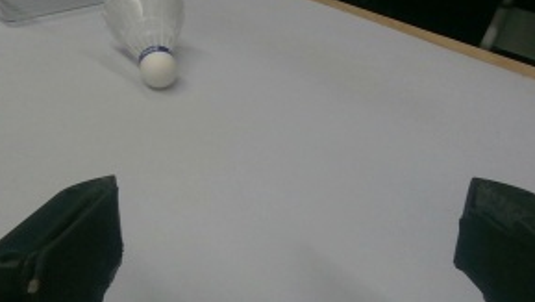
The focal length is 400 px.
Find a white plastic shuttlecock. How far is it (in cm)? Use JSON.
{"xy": [143, 4], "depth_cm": 29.2}
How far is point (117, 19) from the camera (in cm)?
29.9
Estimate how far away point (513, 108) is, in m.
0.320
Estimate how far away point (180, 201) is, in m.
0.210
